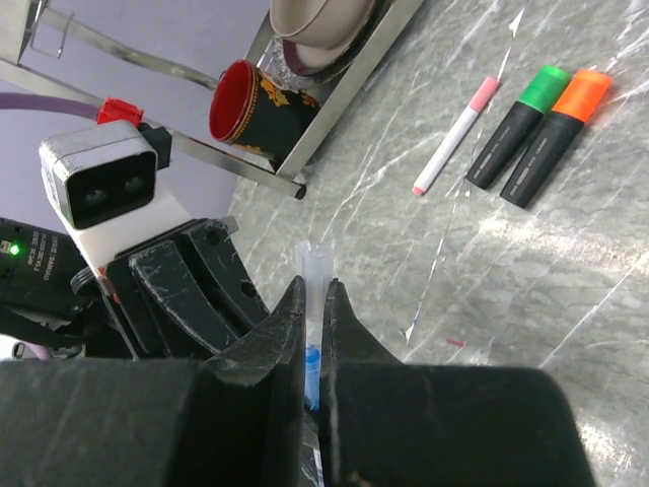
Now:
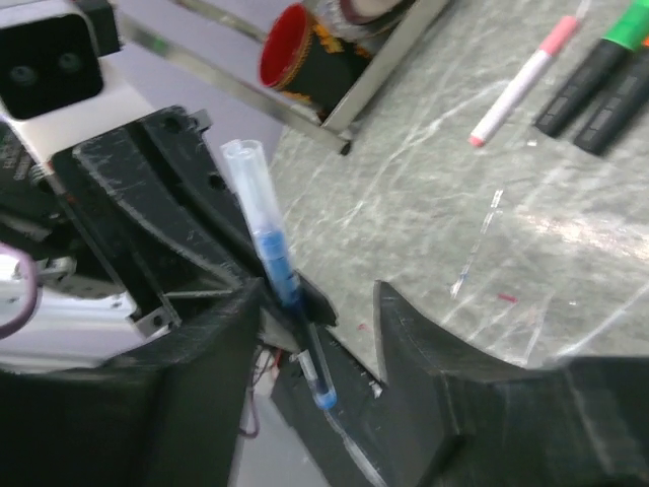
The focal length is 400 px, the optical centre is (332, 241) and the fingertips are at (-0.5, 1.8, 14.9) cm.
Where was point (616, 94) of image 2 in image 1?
[532, 153]
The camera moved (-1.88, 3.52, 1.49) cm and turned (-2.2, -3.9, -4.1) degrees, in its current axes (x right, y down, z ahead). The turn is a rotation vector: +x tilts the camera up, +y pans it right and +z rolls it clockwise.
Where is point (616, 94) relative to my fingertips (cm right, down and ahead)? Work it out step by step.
Same point in image 1: (532, 153)
Lens distortion: small
Corrected for the turn = (532, 153) rotated by (2.2, 3.9, 4.1) degrees = (576, 149)
Disparity in y = 149 - 94 = 55 px
Pixels from centre = 149 - 241 = -92 px
Depth = (focal length * move down - pixels from centre * move ahead) / disparity = (400 * 3.52 - (-92) * 1.49) / 55 = (1408 - (-137.08)) / 55 = 1545.08 / 55 = 28.1 cm
Right of the camera: about 20.2 cm
Down from the camera: about -10.5 cm
From the fingertips = (right, down, depth) - fingertips = (20.2, -10.5, 28.1) - (-0.5, 1.8, 14.9) = (20.7, -12.3, 13.2) cm
Between the fingers? no
